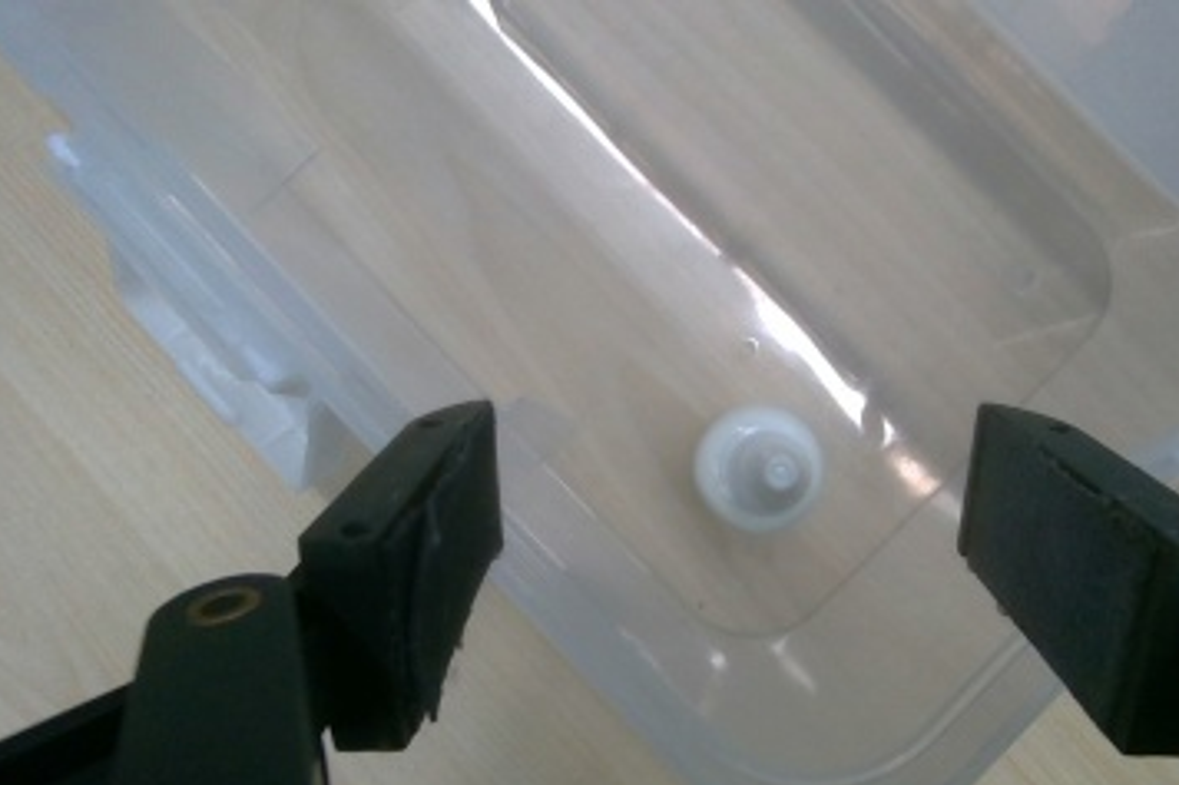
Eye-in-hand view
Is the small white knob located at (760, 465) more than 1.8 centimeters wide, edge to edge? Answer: yes
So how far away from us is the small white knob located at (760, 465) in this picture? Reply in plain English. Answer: The estimated depth of the small white knob located at (760, 465) from the camera is 22.4 centimeters.
